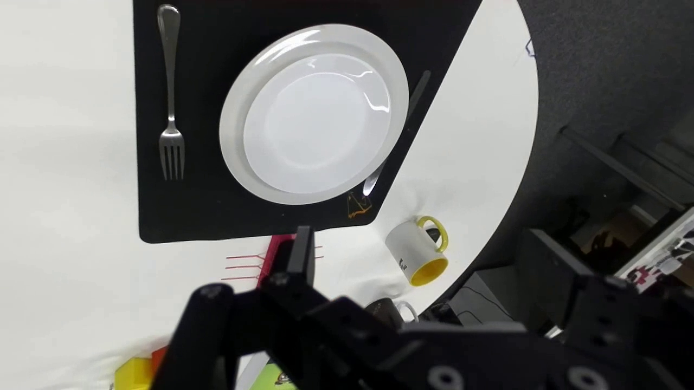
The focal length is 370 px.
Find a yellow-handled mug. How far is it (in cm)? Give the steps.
Location: (412, 249)
Endpoints: (405, 221), (439, 275)
Span in the image = √((439 - 405)² + (275 - 221)²) = 64 px
True span ≈ 11.8 cm
Distance = focal length × true span / span in the image = 370 × 11.8 / 64 = 68.2 cm
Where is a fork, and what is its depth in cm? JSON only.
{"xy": [171, 103], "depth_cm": 37.8}
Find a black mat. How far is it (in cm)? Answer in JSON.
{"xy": [187, 217], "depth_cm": 48.9}
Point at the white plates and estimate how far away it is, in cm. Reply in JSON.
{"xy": [315, 119], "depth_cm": 46.2}
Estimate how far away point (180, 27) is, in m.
0.34
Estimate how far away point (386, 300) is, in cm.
89.8
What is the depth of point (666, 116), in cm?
250.9
